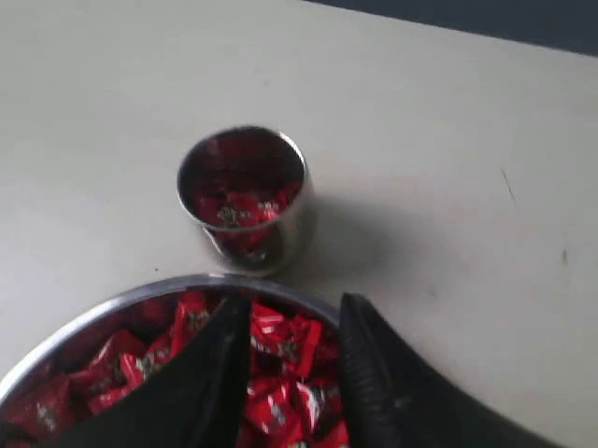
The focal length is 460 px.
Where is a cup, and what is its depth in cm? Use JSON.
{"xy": [281, 241], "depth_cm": 24.0}
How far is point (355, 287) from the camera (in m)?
0.277
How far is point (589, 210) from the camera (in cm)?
28.9
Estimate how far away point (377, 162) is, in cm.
31.8
